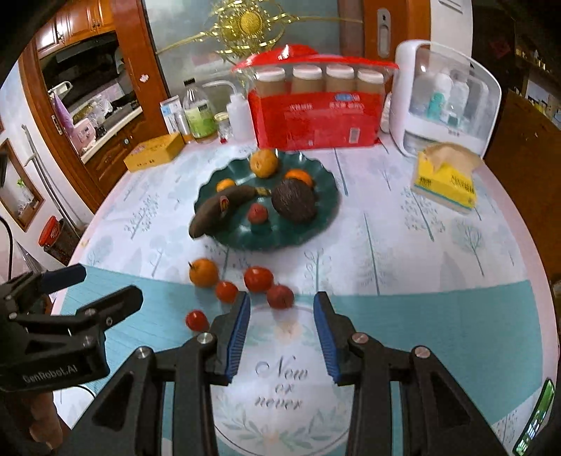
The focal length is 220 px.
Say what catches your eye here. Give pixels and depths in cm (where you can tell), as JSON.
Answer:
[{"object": "yellow tissue pack", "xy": [445, 182], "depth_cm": 28.8}, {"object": "avocado", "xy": [293, 201], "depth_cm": 28.7}, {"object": "lychee", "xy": [280, 296], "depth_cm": 23.4}, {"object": "dark green plate", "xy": [326, 196], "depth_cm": 32.8}, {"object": "white cabinet", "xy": [445, 98]}, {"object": "blackened banana", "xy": [217, 210], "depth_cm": 30.1}]

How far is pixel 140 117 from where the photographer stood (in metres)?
1.217

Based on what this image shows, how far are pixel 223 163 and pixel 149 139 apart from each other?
1.482m

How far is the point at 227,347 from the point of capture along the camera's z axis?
73 millimetres

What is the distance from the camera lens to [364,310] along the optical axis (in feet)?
0.779

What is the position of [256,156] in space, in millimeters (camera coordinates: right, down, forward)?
(-45, -152, 364)

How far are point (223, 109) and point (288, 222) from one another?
0.413m

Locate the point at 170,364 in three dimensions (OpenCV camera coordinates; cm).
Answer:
(-4.2, 4.6, 6.3)

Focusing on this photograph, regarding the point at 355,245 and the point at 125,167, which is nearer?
the point at 355,245

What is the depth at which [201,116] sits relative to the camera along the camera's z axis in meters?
0.467

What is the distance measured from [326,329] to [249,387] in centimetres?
17.4

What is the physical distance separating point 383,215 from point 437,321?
0.617ft

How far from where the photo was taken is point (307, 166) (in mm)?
382

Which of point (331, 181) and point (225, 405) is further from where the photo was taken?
point (331, 181)

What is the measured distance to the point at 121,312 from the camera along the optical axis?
3.88 inches

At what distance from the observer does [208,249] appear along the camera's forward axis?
0.315 meters

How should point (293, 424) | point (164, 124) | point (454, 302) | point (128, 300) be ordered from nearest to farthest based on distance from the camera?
point (128, 300) → point (293, 424) → point (454, 302) → point (164, 124)

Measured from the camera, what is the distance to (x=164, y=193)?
417 millimetres
